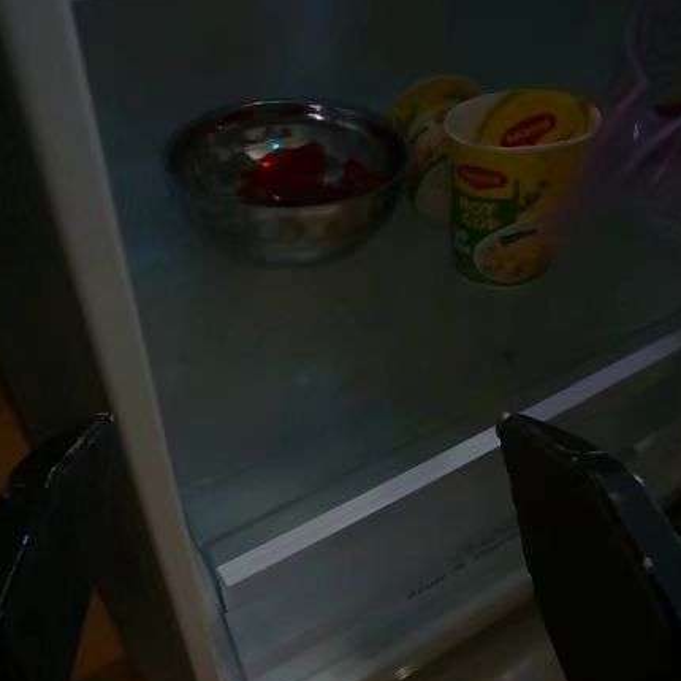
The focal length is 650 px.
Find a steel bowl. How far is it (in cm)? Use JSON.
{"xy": [225, 143], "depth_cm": 49.3}
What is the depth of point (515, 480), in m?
0.103
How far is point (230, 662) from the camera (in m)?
0.368
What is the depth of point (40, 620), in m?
0.075
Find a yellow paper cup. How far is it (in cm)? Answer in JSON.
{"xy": [507, 195], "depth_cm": 38.9}
